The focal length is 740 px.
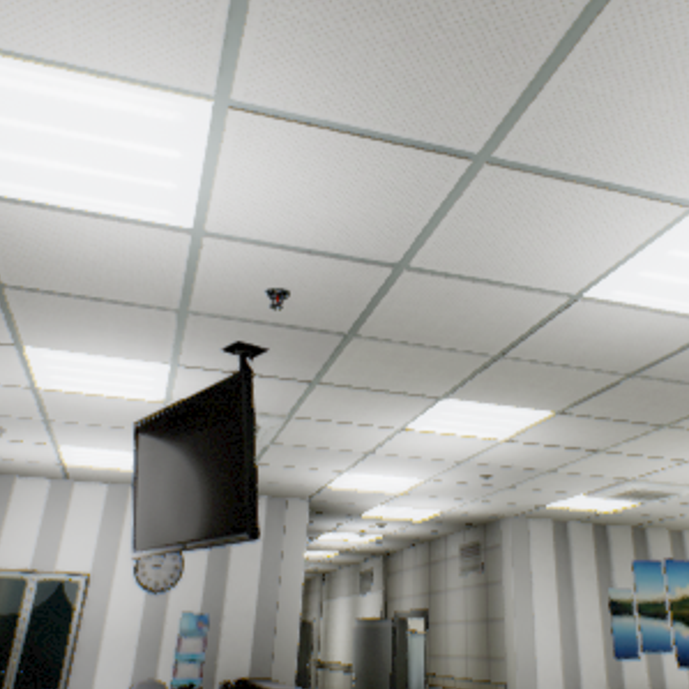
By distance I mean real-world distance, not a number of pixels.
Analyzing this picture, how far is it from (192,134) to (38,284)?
182 centimetres

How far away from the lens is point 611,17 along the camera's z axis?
2060mm

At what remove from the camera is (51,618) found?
8662mm

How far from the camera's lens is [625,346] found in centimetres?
454

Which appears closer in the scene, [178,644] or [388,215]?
[388,215]

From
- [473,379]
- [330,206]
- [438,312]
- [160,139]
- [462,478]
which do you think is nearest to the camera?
[160,139]

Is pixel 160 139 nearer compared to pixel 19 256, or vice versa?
pixel 160 139

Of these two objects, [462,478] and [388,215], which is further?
[462,478]

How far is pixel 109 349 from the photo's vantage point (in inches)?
199

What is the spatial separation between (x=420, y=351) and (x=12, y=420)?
13.6ft

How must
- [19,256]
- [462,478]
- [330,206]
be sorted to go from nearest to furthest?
[330,206] → [19,256] → [462,478]

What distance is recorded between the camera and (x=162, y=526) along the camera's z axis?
4689 millimetres

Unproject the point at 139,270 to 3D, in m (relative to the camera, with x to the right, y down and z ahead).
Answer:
(-1.05, -0.41, 3.91)

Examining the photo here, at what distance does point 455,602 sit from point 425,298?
967cm

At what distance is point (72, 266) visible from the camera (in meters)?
3.90

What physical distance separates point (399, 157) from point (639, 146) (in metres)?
0.91

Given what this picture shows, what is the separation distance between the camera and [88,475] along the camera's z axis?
932cm

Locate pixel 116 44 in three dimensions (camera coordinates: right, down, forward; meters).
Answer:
(-0.73, -0.98, 2.33)

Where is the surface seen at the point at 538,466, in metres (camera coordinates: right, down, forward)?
(2.05, 1.23, 7.80)

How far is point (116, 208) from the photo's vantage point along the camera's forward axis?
10.9 ft

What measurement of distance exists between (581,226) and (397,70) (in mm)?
1303

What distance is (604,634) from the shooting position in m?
10.7

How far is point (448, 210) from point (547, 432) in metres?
3.83
